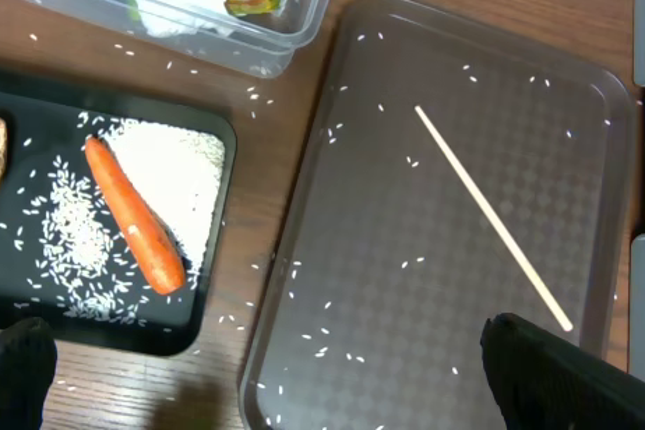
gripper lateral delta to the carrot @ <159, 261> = Left by 8.3 cm.
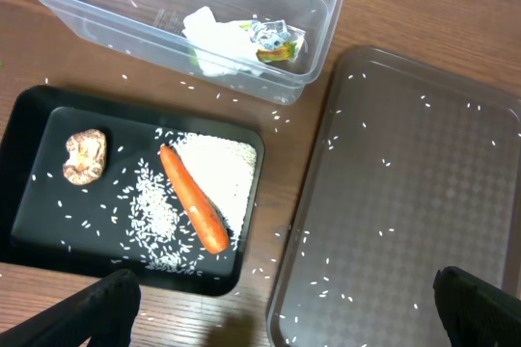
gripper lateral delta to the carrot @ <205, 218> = Left by 9.2 cm.
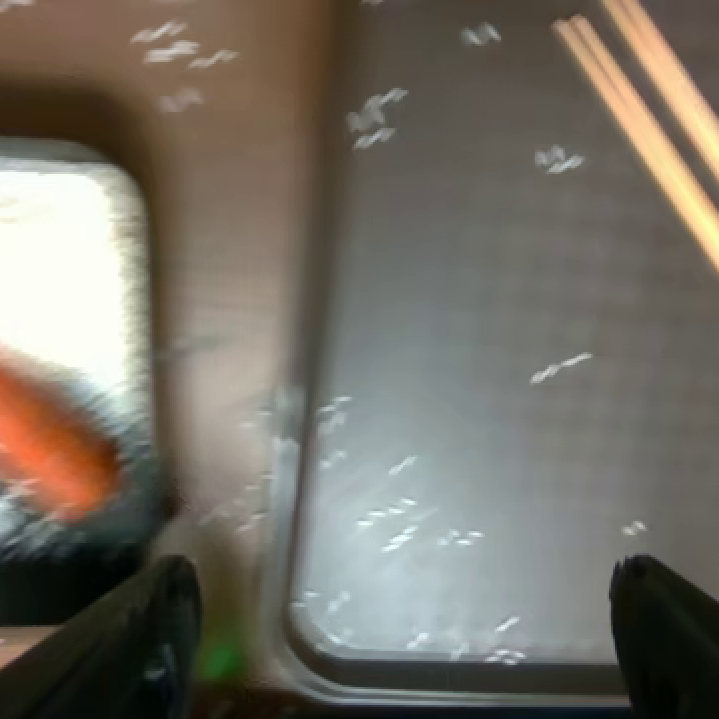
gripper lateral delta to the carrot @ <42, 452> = Left by 14.1 cm.
